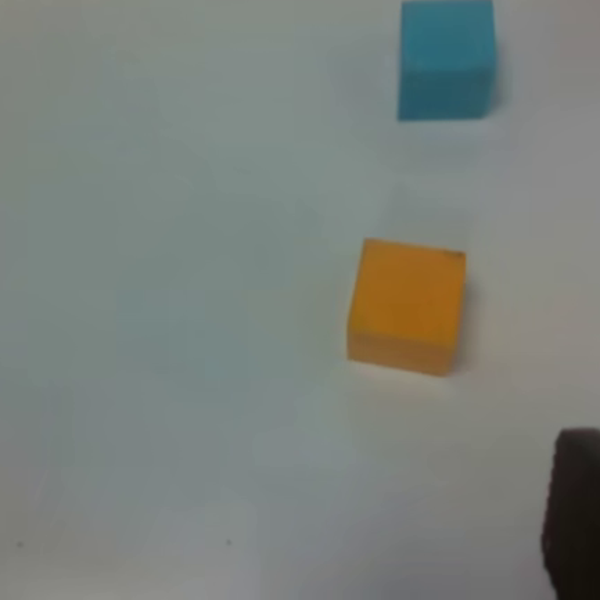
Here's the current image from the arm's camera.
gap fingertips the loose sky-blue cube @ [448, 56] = 294 millimetres
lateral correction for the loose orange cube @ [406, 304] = Right
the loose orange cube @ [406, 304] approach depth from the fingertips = 194 millimetres
